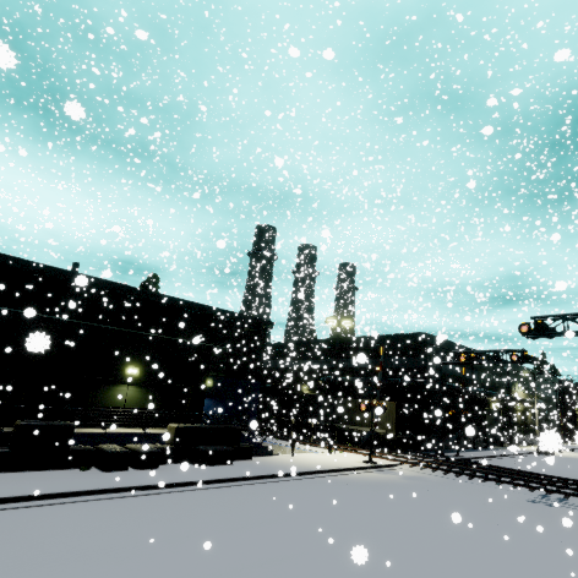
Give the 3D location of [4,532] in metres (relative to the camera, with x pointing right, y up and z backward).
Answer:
(-7.16, -6.25, -10.46)

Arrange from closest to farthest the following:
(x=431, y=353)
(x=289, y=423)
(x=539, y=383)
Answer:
(x=431, y=353), (x=289, y=423), (x=539, y=383)

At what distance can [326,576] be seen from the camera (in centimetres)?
873

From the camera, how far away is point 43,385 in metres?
19.1

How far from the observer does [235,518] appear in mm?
12564

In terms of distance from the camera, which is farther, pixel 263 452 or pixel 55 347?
pixel 263 452

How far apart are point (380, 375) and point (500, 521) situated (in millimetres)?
12222

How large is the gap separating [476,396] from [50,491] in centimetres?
3916

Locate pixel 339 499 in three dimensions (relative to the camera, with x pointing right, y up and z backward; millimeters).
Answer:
(2184, -8863, -15947)

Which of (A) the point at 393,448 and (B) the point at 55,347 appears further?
(A) the point at 393,448

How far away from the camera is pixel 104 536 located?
10.4 meters

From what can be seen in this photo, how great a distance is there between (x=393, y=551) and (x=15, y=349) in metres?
17.9

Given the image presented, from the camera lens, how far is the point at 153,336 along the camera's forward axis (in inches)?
902

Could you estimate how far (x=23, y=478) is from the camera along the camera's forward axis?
15079 mm

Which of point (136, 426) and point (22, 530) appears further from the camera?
point (136, 426)

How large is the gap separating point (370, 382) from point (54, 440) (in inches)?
1115

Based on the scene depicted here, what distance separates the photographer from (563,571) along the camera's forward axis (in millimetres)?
9619

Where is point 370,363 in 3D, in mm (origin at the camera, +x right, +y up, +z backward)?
(8877, -8206, -41026)

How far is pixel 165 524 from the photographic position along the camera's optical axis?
38.2ft

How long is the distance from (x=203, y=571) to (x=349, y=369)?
35.5 metres

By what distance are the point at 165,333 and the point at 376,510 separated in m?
22.3

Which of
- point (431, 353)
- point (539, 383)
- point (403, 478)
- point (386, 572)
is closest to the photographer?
point (386, 572)

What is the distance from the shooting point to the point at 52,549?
952 cm
